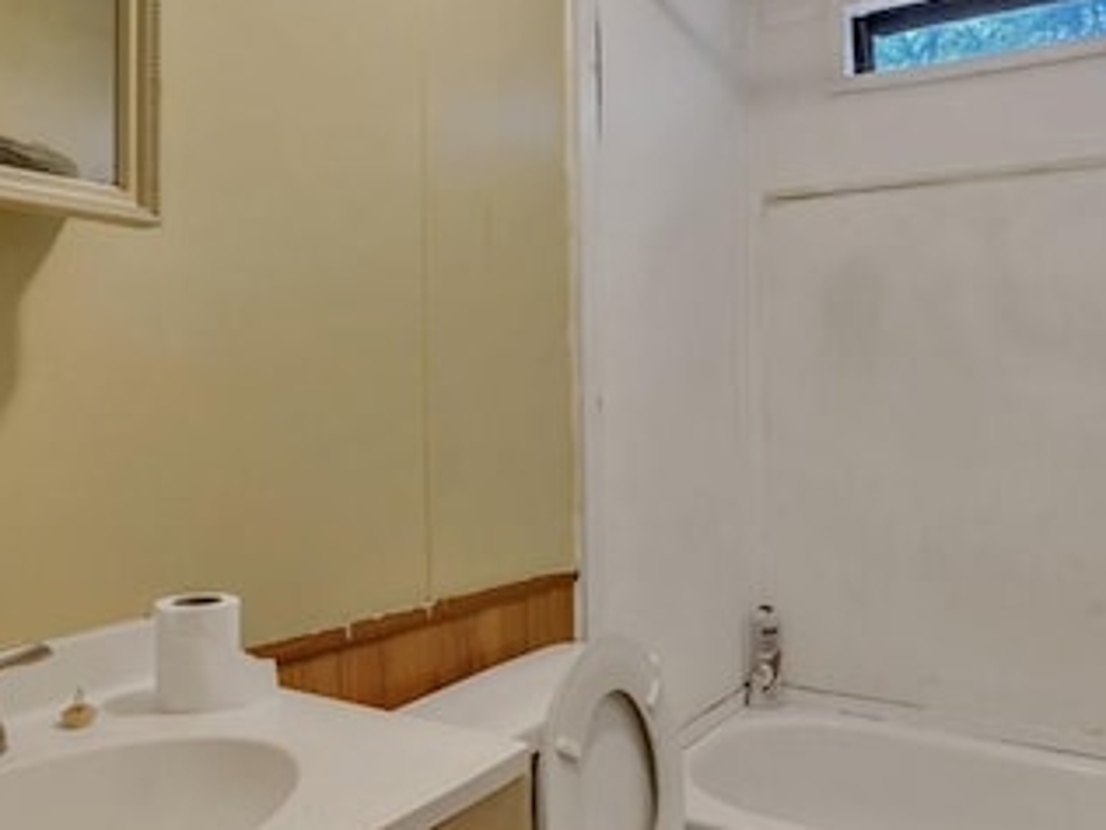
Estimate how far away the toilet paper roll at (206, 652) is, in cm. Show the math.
Endpoints: (154, 669), (273, 669)
Actual size: about 13.3 cm
Size in pixels = 273 - 154 = 119 px
Focal length: about 990 px
Depth = focal length * actual size / size in pixels = 990 * 13.3 / 119 = 110.6 cm
